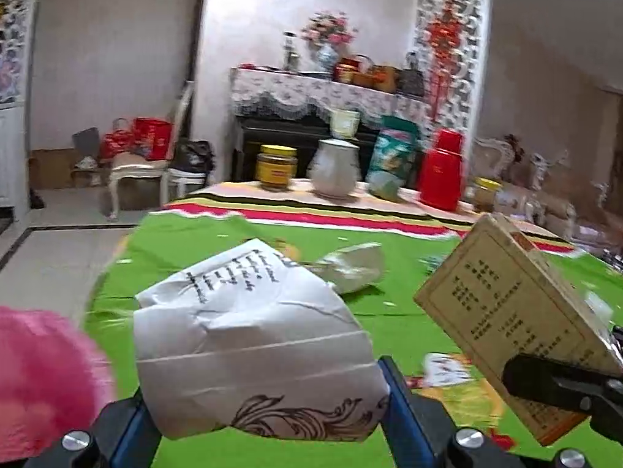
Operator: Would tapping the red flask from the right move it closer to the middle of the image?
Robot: Yes.
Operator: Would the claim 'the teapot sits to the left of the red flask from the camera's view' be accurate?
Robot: Yes.
